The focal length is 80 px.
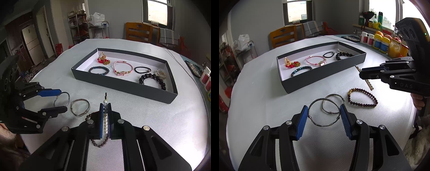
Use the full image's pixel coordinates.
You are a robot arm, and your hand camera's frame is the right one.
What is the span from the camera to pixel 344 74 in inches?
8.98

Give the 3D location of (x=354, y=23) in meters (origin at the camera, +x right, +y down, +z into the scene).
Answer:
(0.424, -0.904, 0.832)

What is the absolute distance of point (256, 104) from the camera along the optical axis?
15.5 centimetres

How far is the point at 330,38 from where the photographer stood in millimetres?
537

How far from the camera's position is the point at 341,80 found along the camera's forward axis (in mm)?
210

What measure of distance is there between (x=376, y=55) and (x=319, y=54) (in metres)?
0.305

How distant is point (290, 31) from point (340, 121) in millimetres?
1274

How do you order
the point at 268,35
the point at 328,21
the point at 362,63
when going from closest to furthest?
the point at 362,63
the point at 268,35
the point at 328,21

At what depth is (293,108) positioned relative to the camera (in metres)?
0.154

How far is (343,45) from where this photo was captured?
33.2 cm

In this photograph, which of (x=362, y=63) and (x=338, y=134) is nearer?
(x=338, y=134)

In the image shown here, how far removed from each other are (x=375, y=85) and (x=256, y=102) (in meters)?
0.331

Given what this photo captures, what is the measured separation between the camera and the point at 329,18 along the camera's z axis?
1.061 meters

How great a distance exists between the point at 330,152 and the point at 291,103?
124 millimetres

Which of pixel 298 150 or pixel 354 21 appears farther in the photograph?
pixel 354 21

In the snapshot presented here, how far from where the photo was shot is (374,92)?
0.584ft

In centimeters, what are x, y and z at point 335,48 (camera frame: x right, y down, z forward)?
(5.4, -19.2, 36.5)
